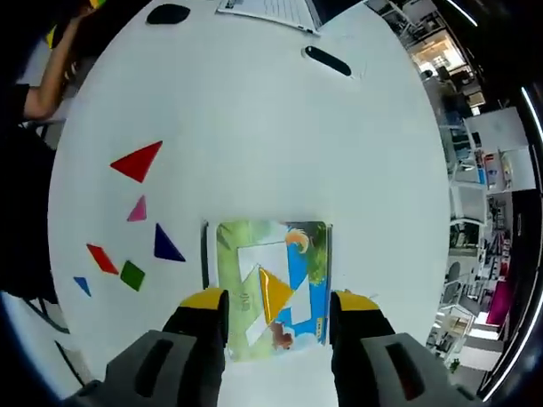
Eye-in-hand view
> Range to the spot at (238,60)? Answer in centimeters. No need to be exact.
Roughly 25 centimeters.
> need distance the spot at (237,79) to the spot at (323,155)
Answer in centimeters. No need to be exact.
Roughly 19 centimeters.
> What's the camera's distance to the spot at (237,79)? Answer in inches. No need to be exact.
Roughly 10 inches.
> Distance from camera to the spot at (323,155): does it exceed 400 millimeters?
Nope.
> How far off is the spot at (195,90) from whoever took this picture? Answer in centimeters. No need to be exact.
Roughly 22 centimeters.
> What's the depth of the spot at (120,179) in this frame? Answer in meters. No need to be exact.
Roughly 0.18 meters.
